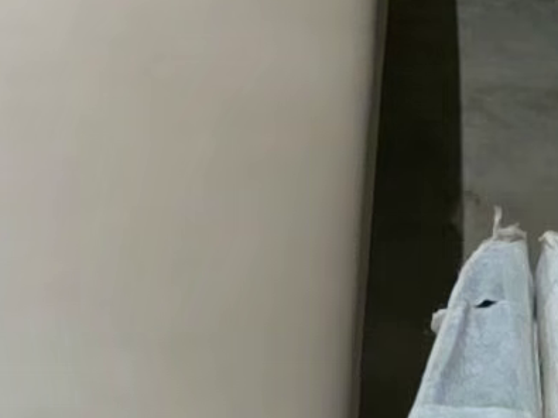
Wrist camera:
i need the depth for the beige sofa seen at <33, 213>
Use mm. Return JSON.
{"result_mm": 475}
How far is the spot at <23, 391> from me, looking through this camera, in mm? Return JSON.
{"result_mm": 387}
I want to know how far the spot at <146, 228> is from the beige sofa seen at <33, 213>. Use mm. Return JSON.
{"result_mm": 56}
Determine whether the spot at <230, 353> is positioned farther from the camera than the spot at <472, 68>. Return JSON.
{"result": false}
How far into the scene is the spot at <404, 55>, counting from the camera, in mm? Return JSON.
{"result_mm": 1409}
